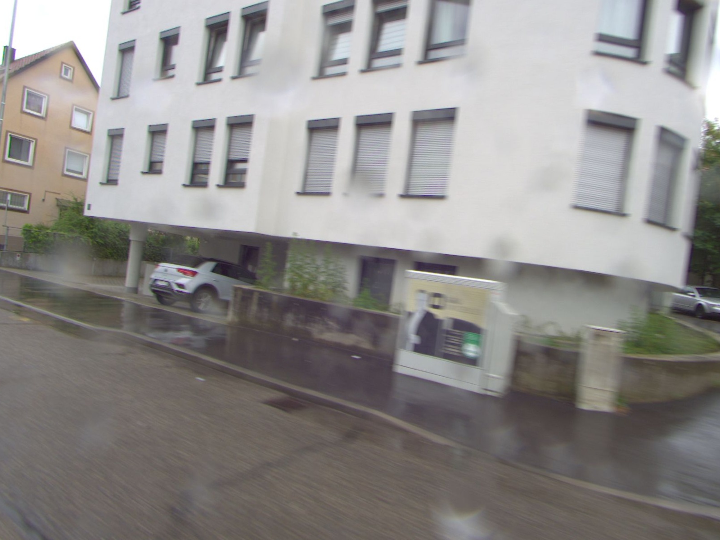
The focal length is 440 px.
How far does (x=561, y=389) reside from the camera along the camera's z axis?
241 inches

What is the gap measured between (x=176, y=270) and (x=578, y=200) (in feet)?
32.4

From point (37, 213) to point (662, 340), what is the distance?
31.8 metres

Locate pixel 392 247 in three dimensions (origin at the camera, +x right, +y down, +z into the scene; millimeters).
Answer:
(706, -464, 9602)

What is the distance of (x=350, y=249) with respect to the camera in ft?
36.1

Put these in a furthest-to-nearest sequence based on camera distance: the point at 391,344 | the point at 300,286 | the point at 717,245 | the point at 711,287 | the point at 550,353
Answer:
the point at 711,287, the point at 717,245, the point at 300,286, the point at 391,344, the point at 550,353

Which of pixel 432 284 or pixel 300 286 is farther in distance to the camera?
pixel 300 286

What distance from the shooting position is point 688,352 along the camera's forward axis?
656 cm

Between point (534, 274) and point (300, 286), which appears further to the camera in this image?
point (300, 286)

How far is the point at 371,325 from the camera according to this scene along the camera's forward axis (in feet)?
25.9

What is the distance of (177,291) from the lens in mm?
11882

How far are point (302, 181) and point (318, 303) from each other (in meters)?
3.95

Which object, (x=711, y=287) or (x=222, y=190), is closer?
(x=222, y=190)

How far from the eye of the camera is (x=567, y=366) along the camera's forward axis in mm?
6078

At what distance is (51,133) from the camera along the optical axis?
27.6m

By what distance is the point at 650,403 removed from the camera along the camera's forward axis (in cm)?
591

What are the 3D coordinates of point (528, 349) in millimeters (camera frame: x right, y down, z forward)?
(2484, 1132, 6387)

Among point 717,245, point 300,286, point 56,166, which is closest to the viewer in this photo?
point 300,286

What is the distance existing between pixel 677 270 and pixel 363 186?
6.94 m

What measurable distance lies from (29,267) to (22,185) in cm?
1031

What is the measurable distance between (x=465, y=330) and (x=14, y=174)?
97.5 feet

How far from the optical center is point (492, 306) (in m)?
6.19

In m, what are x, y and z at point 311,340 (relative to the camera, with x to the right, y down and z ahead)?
(-0.94, 1.32, 8.62)
